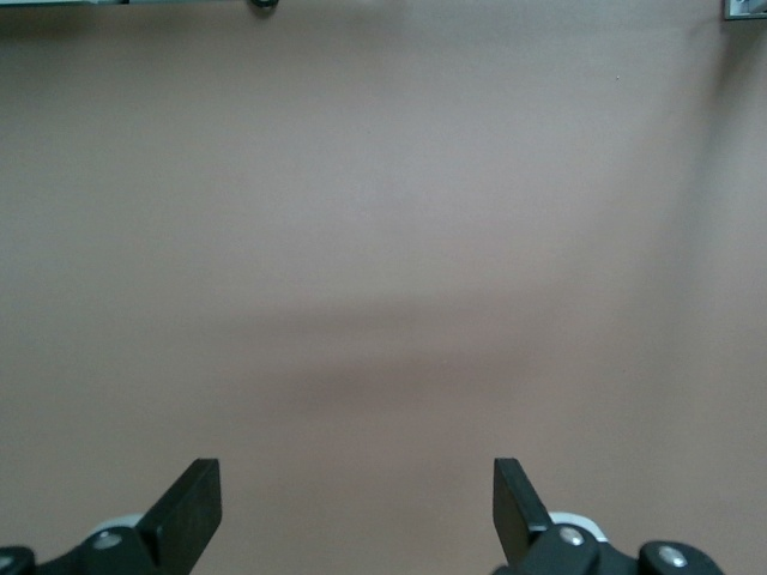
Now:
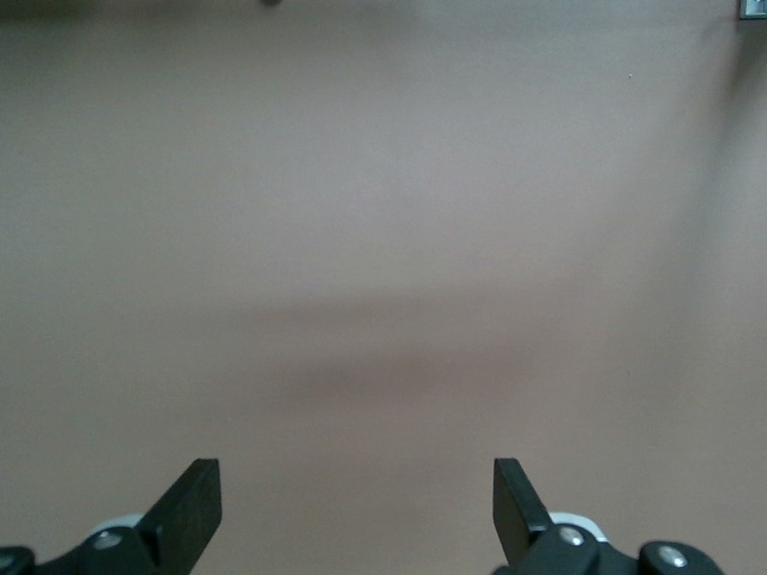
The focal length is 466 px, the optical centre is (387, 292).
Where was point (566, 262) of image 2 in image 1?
[559, 262]
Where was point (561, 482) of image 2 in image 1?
[560, 481]
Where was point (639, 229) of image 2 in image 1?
[631, 228]
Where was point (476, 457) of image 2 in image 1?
[477, 457]
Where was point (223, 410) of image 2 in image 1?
[224, 414]
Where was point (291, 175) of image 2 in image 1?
[287, 182]
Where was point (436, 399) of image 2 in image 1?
[434, 400]
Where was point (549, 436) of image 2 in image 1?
[547, 435]
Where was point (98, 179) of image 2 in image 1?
[100, 189]
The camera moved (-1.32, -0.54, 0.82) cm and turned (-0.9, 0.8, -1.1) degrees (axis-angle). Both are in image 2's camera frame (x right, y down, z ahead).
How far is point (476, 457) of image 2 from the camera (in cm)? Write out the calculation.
Same point in image 1: (477, 457)
Lens distortion: small
Without the rotation = (477, 457) rotated by (0.9, -0.8, 1.1) degrees = (467, 450)
Shift in x = 467 - 476 = -9 px, too small to triangulate
Estimated depth ≈ 58.5 cm
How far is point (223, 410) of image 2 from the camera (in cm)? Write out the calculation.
Same point in image 1: (224, 414)
Lens distortion: small
Without the rotation = (224, 414) rotated by (0.9, -0.8, 1.1) degrees = (215, 404)
Shift in x = 215 - 223 = -8 px, too small to triangulate
Estimated depth ≈ 56.2 cm
